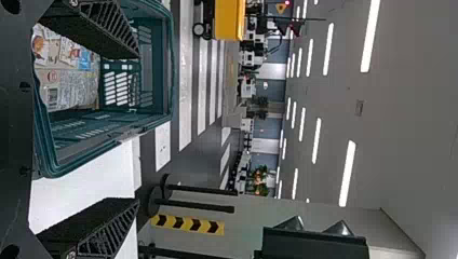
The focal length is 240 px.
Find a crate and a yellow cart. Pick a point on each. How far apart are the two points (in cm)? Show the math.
Crate: pixel (77, 136), depth ≈ 29.4 cm
Yellow cart: pixel (221, 26), depth ≈ 338.0 cm
Offset across the image ≈ 149.3 cm
Depth offset = 338.0 - 29.4 = 308.6 cm
Total distance = sqrt(offset across the image^2 + depth offset^2) = sqrt(149.3^2 + 308.6^2) = 342.8 cm
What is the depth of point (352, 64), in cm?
425.4
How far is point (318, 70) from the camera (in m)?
6.878
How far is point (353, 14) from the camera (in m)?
4.423
